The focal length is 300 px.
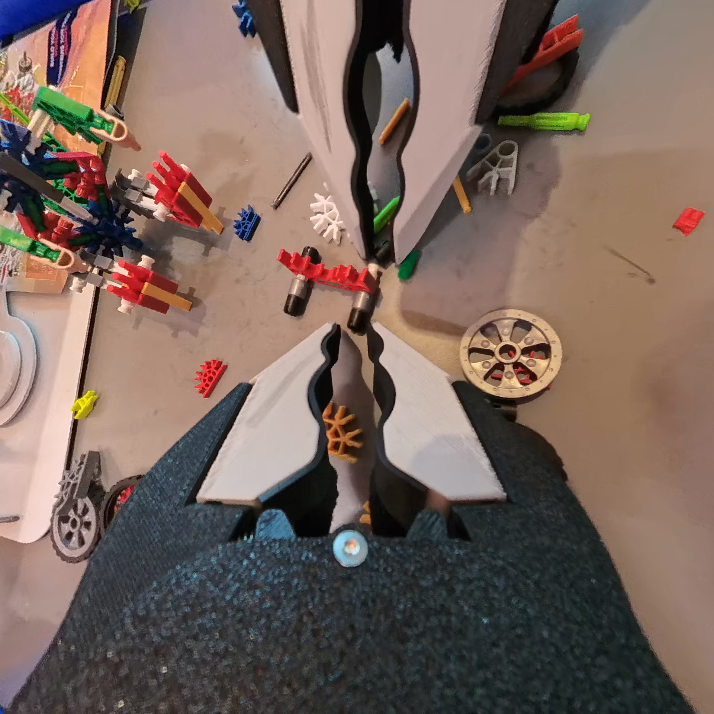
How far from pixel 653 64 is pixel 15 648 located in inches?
18.91

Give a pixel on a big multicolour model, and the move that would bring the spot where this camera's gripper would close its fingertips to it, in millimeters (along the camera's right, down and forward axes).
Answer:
(58, 193), offset (-153, -68, 2)

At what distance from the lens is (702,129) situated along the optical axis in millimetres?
122

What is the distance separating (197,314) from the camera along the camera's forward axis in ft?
0.620

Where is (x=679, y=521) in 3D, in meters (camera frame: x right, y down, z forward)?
(0.117, 0.060, 0.109)

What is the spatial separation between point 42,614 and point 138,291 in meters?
0.222

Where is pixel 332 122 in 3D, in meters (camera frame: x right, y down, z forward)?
(-0.009, -0.084, 0.108)

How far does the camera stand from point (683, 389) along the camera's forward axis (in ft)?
0.372

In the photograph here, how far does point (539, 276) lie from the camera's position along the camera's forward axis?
0.439ft

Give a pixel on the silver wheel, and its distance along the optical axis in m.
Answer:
[511,356], 0.131 m

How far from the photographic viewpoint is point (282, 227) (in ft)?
0.585

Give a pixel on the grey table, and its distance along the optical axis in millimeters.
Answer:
(579, 386), 124 millimeters

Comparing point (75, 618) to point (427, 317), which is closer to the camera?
point (75, 618)

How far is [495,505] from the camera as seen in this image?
6.2 cm

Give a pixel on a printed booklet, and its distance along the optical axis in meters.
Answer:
(77,58), 0.228 meters

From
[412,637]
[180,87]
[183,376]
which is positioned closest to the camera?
[412,637]

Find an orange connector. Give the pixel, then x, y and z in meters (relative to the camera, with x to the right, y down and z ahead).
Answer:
(342,433), at (-0.007, 0.037, 0.145)

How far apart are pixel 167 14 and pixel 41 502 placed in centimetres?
37.7

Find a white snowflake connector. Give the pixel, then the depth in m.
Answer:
(328, 218), 0.163 m

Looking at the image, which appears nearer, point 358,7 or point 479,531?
point 479,531

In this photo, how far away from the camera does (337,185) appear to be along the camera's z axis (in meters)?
0.123

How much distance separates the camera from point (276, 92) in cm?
19.3

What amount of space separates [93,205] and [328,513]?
0.221 meters
